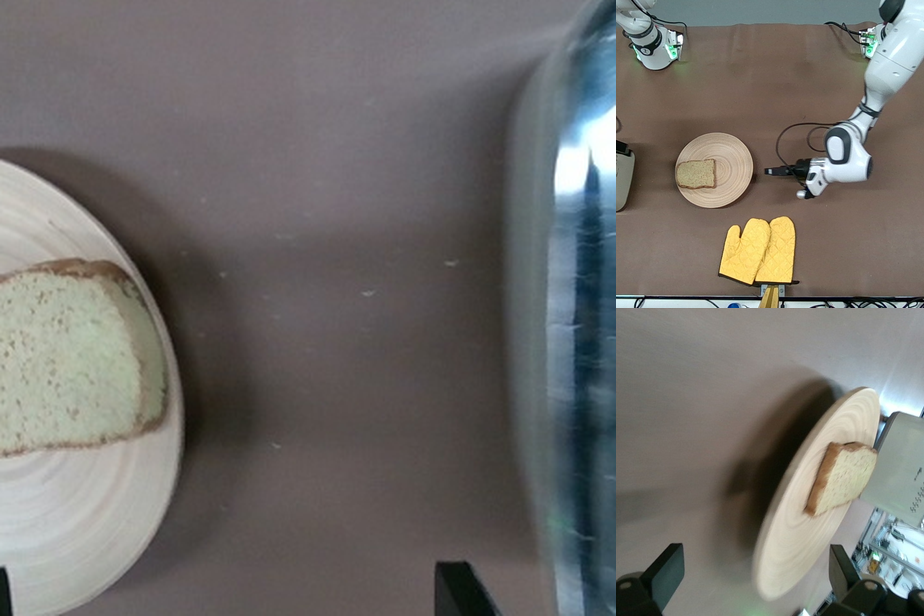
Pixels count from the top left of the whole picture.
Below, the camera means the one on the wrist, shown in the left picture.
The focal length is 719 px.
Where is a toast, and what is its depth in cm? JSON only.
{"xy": [54, 361], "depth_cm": 43.9}
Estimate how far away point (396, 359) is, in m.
0.41
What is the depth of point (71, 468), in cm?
45.4
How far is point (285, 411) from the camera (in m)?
0.43
